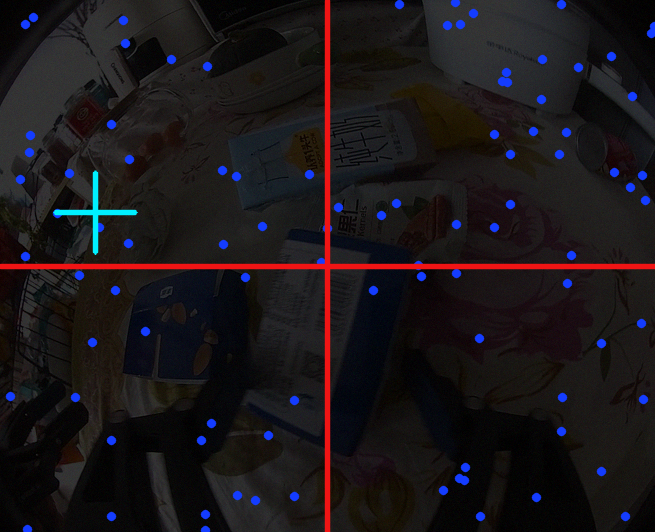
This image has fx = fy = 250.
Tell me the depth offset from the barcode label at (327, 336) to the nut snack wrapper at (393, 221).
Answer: 3.5cm
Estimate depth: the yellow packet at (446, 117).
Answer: 14.9cm
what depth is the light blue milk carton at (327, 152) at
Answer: 12.3cm
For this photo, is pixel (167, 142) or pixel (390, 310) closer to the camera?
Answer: pixel (390, 310)
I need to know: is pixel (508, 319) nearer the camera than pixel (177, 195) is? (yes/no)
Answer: yes
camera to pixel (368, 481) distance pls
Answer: 9.9cm
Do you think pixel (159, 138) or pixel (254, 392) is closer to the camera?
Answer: pixel (254, 392)
